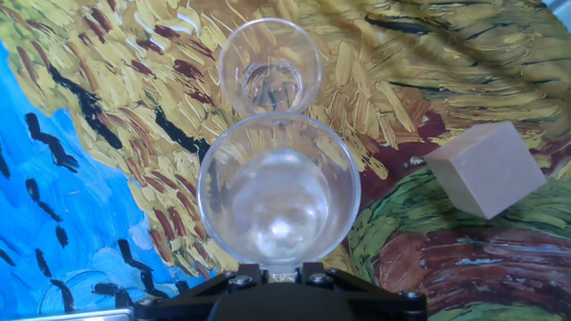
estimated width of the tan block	79mm.
